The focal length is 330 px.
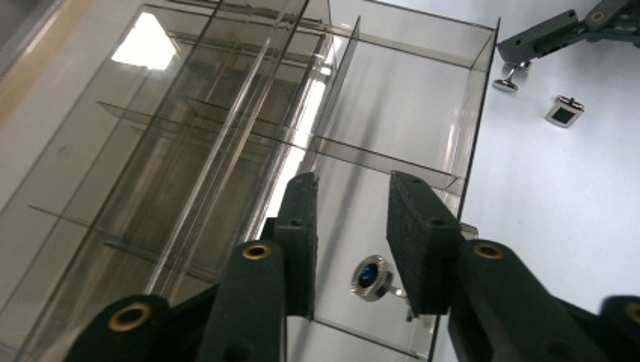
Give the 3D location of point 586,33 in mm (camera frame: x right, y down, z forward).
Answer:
(153, -85, 187)

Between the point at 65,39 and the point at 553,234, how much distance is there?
42.9 centimetres

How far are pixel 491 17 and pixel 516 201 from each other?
0.16 metres

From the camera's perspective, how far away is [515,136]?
8.92 inches

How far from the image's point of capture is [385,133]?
23.7cm

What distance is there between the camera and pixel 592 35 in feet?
0.61

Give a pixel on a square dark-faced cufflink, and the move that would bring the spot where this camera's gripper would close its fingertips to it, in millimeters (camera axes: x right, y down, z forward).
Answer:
(563, 113), offset (155, -53, 106)

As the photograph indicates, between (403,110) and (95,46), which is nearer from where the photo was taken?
(403,110)

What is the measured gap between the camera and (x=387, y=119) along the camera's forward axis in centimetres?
24.1

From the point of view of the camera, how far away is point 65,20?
1.037ft

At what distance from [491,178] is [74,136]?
0.27m

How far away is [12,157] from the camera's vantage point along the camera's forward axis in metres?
0.26

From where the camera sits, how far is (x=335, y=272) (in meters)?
0.21

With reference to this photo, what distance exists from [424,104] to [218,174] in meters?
0.17

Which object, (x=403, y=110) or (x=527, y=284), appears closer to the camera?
(x=527, y=284)

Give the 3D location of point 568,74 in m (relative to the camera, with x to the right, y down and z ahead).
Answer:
(0.182, -0.079, 0.239)

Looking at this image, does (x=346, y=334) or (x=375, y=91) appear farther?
(x=375, y=91)

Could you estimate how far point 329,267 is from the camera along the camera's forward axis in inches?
8.20
